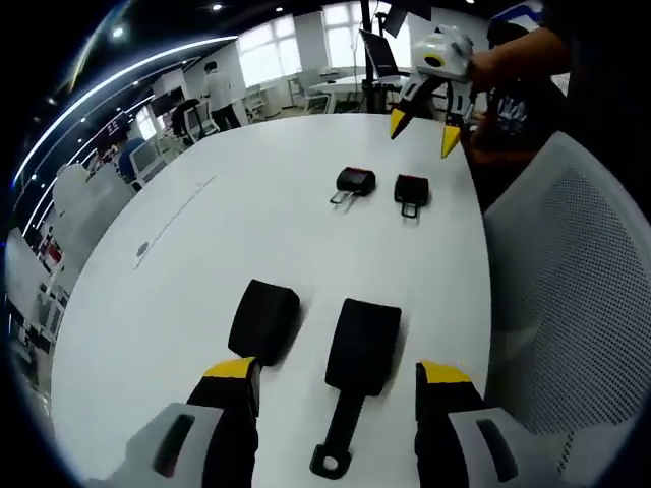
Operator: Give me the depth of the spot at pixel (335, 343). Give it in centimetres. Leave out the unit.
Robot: 16.3
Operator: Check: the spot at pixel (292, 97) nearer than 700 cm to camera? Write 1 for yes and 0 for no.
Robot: 1
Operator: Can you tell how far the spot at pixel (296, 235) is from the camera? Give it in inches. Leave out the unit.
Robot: 11.0
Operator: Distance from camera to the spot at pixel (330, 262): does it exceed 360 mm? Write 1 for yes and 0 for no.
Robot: 0
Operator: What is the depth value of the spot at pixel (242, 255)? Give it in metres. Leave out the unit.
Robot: 0.272
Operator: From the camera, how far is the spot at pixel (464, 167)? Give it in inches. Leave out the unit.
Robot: 13.5
